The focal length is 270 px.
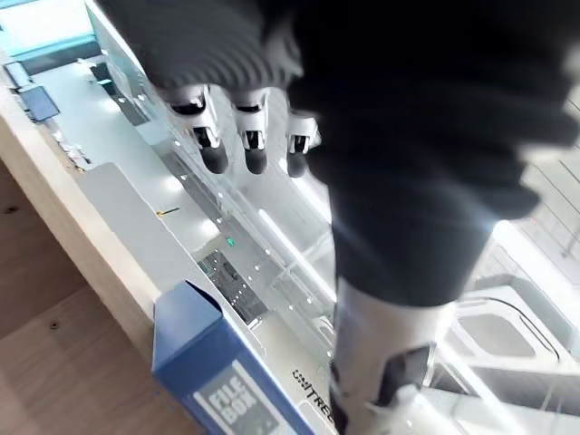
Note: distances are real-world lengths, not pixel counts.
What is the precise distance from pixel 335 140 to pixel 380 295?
3.7 cm

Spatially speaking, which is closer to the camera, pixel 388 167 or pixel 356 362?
pixel 388 167

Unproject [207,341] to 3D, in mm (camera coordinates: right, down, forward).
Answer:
(-38, 49, 115)

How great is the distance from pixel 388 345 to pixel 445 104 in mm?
60

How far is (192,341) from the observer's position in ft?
0.37

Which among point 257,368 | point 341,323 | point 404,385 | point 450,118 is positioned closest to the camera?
point 450,118

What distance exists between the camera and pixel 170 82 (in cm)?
7.1

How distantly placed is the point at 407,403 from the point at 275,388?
0.08 meters

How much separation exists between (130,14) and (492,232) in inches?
3.37

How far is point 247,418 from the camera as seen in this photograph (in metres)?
0.12

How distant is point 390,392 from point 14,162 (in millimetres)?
247

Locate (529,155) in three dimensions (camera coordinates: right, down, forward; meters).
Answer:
(0.039, -0.012, 0.046)

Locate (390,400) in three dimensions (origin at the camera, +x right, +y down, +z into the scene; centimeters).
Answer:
(2.2, 4.1, 6.4)

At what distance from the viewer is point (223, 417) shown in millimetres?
116

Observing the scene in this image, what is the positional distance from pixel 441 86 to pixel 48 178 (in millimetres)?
230

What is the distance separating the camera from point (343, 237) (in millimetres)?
63

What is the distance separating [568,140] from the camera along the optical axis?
47mm

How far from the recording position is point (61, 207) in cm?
17.1

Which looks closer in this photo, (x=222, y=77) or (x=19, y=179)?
(x=222, y=77)

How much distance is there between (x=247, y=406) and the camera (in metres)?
0.12

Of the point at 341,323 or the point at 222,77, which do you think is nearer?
the point at 222,77

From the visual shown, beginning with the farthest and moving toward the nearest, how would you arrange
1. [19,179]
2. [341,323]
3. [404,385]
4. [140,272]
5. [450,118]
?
[140,272]
[19,179]
[341,323]
[404,385]
[450,118]

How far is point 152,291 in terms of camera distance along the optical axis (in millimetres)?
260
